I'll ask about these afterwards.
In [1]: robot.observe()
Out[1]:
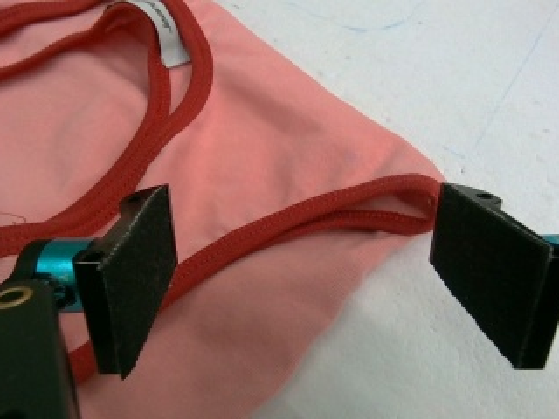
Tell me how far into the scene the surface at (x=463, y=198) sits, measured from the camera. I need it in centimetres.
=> 9.4
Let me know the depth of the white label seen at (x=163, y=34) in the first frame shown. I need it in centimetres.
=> 17.6
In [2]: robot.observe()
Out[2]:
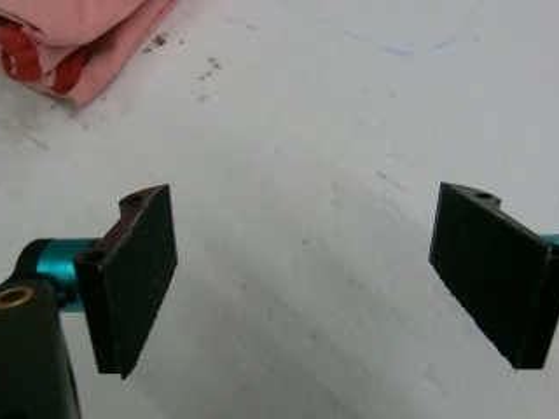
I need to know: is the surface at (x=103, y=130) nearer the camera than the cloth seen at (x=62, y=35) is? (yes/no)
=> No.
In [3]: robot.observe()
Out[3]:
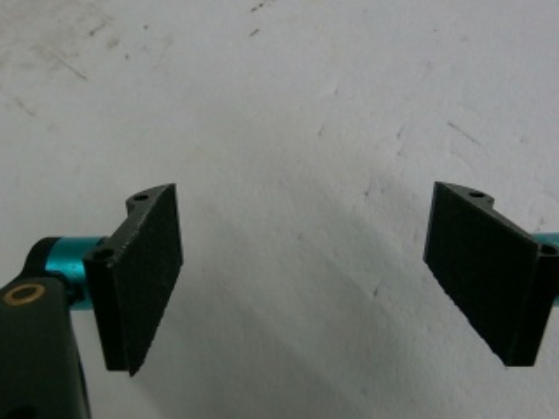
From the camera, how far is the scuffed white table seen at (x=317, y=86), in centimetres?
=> 14.6
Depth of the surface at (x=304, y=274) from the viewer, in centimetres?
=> 12.0
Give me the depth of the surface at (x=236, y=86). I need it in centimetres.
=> 14.5
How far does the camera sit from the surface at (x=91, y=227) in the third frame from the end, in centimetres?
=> 13.0
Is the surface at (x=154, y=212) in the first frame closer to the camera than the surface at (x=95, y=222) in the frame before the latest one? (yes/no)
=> Yes.
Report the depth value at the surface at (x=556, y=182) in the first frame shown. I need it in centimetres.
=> 17.4
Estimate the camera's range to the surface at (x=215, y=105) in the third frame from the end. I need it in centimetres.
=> 17.6
